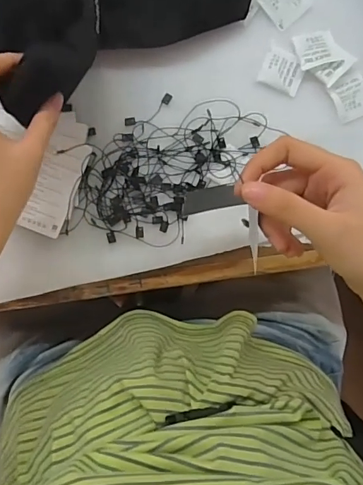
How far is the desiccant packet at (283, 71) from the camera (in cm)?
43.8
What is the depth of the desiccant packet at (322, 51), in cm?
44.0
